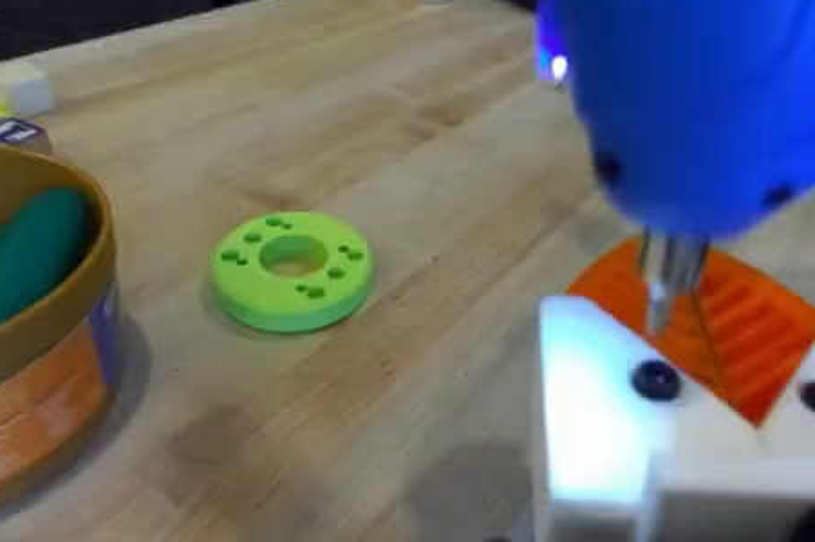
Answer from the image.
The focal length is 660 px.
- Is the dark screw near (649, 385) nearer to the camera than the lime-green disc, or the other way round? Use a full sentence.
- Looking at the lime-green disc and the dark screw near (649, 385), what sits nearer the lens is the dark screw.
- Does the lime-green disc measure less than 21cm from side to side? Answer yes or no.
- yes
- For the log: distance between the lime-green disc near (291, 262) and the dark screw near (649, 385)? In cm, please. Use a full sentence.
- The dark screw near (649, 385) lies at a distance from the lime-green disc near (291, 262) of about 32.5cm.
